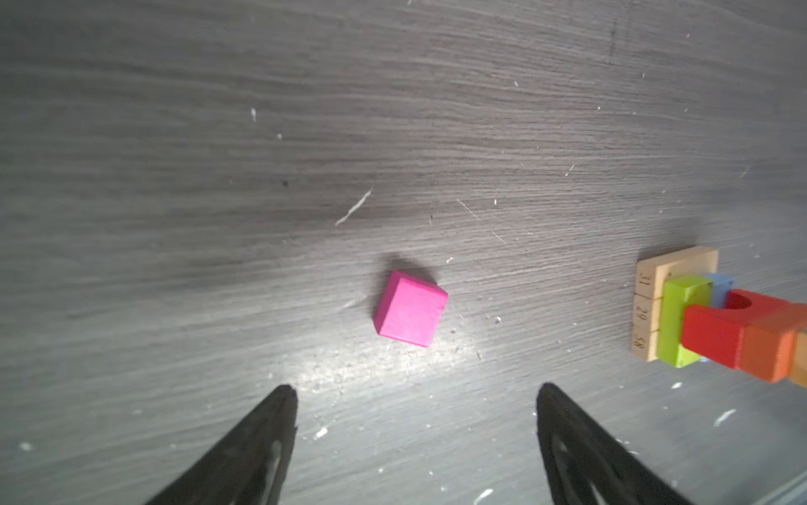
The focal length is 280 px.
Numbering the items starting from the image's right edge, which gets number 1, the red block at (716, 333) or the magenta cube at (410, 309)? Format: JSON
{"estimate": "the red block"}

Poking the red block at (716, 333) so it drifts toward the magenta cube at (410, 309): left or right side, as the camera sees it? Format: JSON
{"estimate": "right"}

